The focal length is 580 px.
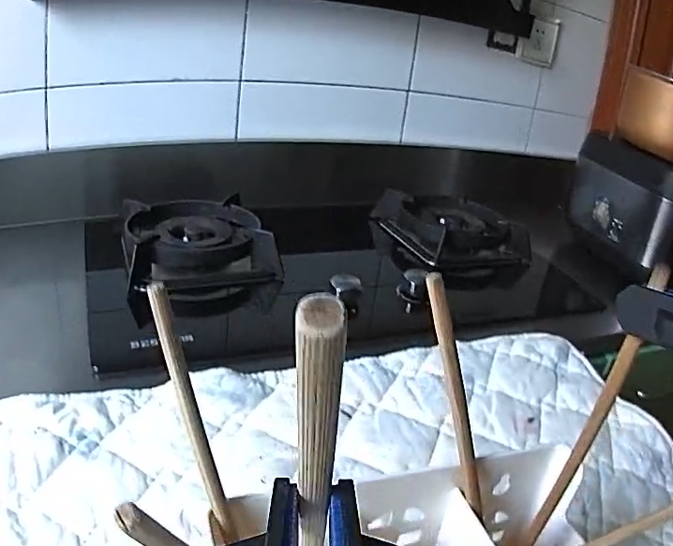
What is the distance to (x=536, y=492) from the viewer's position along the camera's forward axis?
0.984 ft

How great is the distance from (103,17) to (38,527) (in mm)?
782

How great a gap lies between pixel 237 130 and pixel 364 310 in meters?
0.449

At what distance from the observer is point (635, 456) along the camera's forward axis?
49.6 centimetres

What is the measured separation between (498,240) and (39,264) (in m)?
0.715

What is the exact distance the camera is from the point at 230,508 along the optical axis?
0.745 feet

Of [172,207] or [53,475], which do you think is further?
[172,207]

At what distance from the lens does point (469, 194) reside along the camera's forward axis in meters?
1.220

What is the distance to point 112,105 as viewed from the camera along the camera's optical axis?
89.2cm

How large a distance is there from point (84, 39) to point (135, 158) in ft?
0.739

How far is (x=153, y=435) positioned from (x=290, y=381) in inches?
5.88

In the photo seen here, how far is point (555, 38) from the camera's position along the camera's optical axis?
1154 mm

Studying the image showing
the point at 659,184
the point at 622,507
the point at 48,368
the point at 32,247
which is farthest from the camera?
the point at 659,184

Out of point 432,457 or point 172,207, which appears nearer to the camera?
point 432,457

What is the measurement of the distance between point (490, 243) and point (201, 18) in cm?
60.7

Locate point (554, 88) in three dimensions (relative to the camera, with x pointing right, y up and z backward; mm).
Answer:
(496, 435, -1219)

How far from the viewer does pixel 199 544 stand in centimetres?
35.7

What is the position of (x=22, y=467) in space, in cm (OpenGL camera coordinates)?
(-25.1, -14.9, -39.2)

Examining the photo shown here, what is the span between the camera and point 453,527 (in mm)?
274

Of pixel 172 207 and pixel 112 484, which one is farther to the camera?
pixel 172 207

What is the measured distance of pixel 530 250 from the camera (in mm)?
943

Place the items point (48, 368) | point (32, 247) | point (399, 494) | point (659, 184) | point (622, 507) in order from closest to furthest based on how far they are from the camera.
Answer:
point (399, 494) → point (622, 507) → point (48, 368) → point (32, 247) → point (659, 184)

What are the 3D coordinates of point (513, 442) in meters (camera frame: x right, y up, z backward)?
(0.165, -0.153, -0.503)
